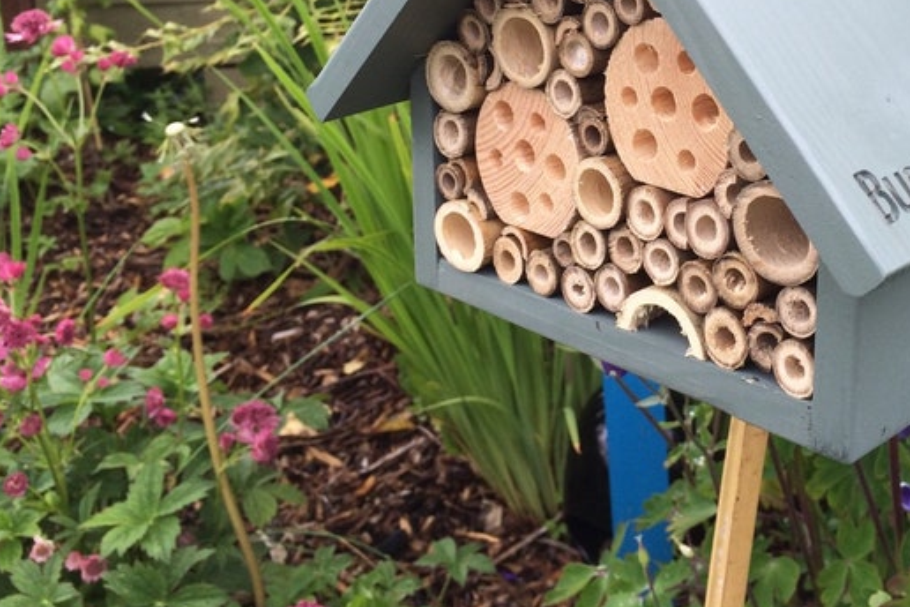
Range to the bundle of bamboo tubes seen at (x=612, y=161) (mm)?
479
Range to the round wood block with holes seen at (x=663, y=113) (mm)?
463
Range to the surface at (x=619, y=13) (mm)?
467
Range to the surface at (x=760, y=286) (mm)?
453
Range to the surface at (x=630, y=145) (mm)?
471
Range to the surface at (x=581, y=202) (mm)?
485
